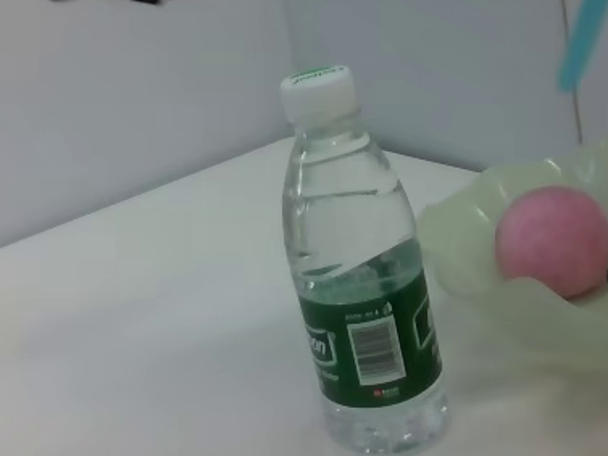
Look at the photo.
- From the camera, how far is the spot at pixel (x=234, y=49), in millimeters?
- 951 mm or so.
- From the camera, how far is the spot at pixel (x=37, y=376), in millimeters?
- 617 mm or so.
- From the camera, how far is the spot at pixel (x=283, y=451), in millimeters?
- 481 mm or so.
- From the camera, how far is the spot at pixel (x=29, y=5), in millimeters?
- 837 mm or so.
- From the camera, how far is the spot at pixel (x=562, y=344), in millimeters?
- 469 mm or so.
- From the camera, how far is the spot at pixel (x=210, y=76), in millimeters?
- 944 mm or so.
